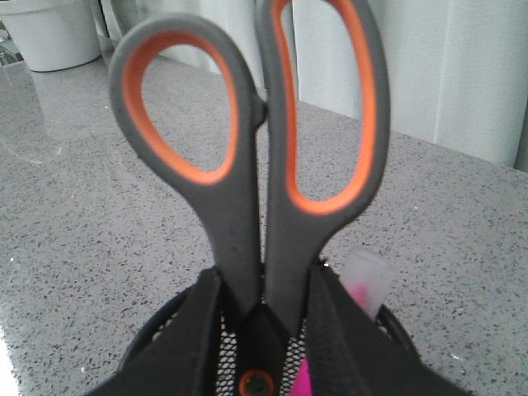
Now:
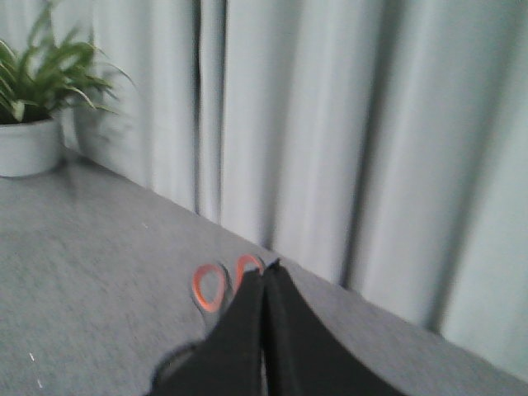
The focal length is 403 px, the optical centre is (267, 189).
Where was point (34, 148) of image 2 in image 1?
[63, 29]
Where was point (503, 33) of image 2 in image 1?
out of view
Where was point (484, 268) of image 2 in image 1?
out of view
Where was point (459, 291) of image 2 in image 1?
out of view
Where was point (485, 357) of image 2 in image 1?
out of view
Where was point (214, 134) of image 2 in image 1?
out of view
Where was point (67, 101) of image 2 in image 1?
out of view
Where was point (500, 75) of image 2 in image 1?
out of view
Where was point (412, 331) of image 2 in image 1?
out of view
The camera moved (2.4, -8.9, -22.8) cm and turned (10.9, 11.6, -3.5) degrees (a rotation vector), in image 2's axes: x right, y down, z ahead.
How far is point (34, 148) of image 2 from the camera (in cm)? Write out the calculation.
Same point in image 1: (63, 29)
Lens distortion: small
With the camera's turn undone = (63, 29) rotated by (-10.9, -11.6, 3.5) degrees = (-26, 83)
Parallax in y = 83 − 148 = -65 px
Pixels from centre = 83 − 189 = -106 px
Depth = (focal length × move down − pixels from centre × move ahead) / parallax = (403 × (-8.9) − (-106) × (-22.8)) / (-65) = (-3586.7 − 2416.8) / (-65) = -6003.5 / (-65) = 92.4 cm
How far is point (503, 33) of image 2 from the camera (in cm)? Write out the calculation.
Same point in image 1: out of view, so can't triangulate
Estimated depth ≈ 43.5 cm
